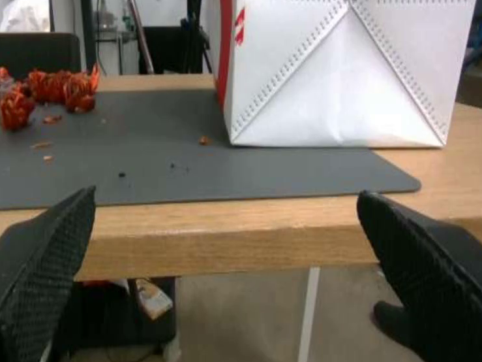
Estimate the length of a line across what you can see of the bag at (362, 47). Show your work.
Actual size ≈ 20.1 cm
Edge pixels: (230, 47), (466, 47)
Size in the image = 466 − 230 = 236 px
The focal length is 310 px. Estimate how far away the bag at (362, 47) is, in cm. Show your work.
Distance from the camera = focal length × actual size / size in the image = 310 × 20.1 / 236 = 26.4 cm
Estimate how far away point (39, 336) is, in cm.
8.1
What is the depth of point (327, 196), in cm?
20.2
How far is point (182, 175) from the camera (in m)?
0.234
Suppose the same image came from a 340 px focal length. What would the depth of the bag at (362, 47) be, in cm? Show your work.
Distance from the camera = focal length × actual size / size in the image = 340 × 20.1 / 236 = 29.0 cm
